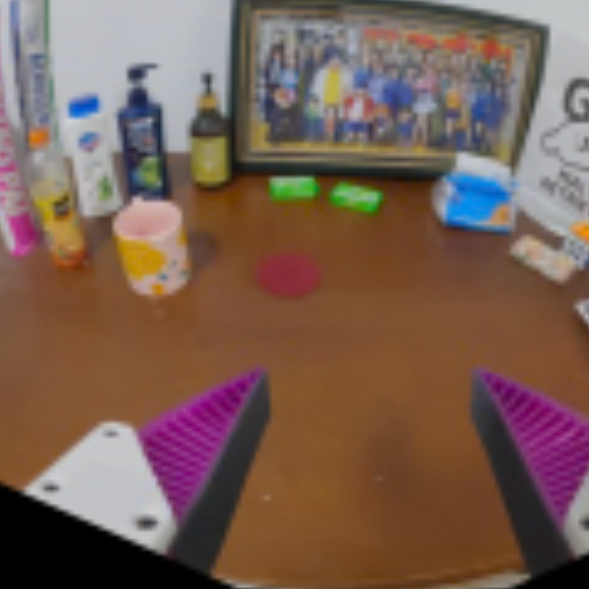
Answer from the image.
What's the camera's distance to point (586, 400)? Report lengths in cm. Just the number.
41.5

Which of point (36, 90) and point (360, 188) is the camera farther from?
point (360, 188)

Assess if point (213, 262) is at a larger distance from the camera than point (341, 326). Write 1 for yes and 0 for no.
1

Looking at this photo, what's the depth of point (233, 228)? Report lengths in cm. Just the number.
69.0

What's the distance from my viewpoint to point (46, 105)? Report lengths in cm. Just the number.
54.2

